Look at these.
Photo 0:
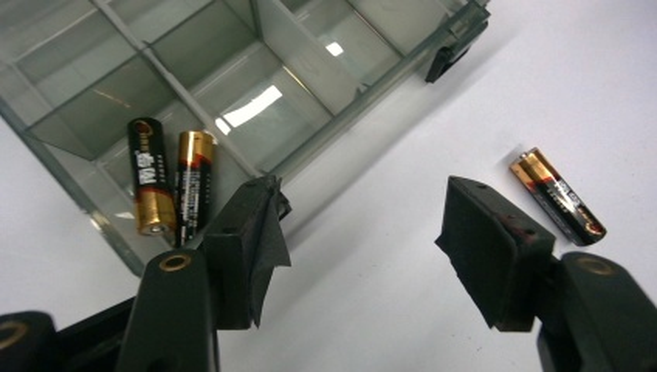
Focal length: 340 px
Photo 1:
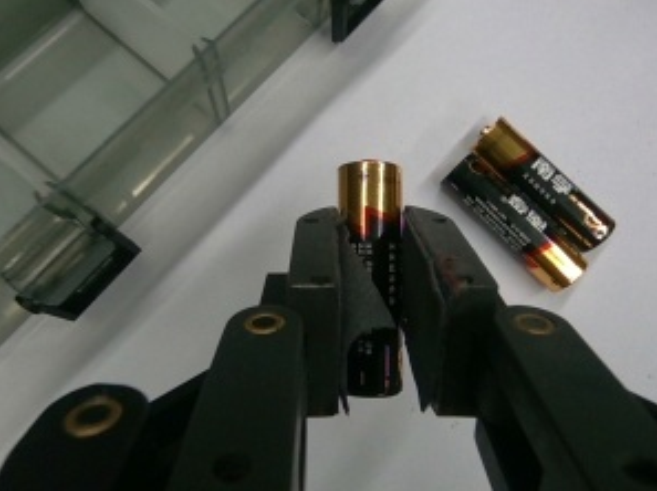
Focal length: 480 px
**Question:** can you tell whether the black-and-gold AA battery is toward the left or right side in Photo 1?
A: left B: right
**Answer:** B

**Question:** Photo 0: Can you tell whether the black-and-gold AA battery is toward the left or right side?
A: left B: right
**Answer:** A

